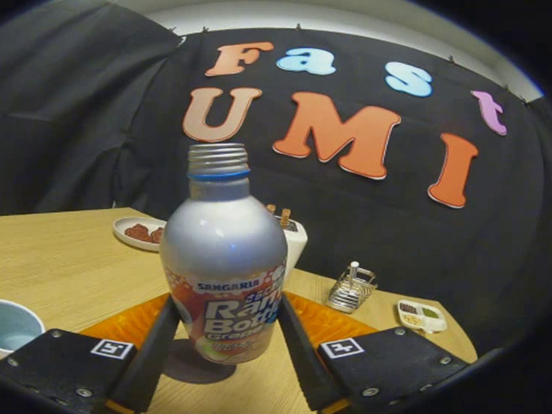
range point <164, 121> to point <378, 239> (millimetres) = 951
est. distance point <247, 366> to the wooden table at pixel <38, 262> (millimetres) = 367
distance from point <313, 150> to point <373, 135> (millimetres) = 209
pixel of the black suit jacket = no black suit jacket visible
camera range to the silver bottle (millimetres) = 92
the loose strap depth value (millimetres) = loose strap not found
